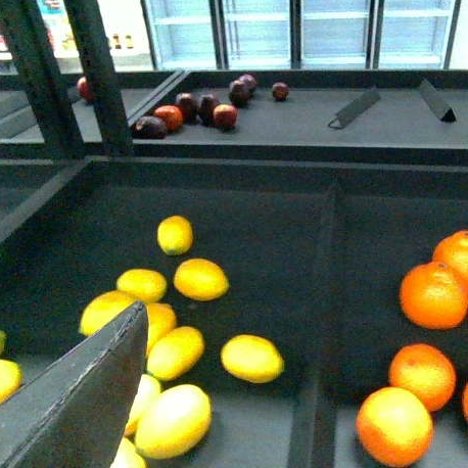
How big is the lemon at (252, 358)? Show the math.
Physical size ≈ 8.4 cm
Edges: (221, 348), (284, 369)
Size in pixels = sqrt((284 - 221)^2 + (369 - 348)^2) = 66 px
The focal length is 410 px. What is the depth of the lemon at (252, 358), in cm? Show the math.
Depth = focal length * physical size / size in pixels = 410 * 8.4 / 66 = 52.2 cm
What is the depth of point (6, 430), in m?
0.061
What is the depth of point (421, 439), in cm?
40.2
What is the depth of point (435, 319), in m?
0.557
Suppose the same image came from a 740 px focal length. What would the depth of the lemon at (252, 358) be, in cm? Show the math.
Depth = focal length * physical size / size in pixels = 740 * 8.4 / 66 = 94.2 cm
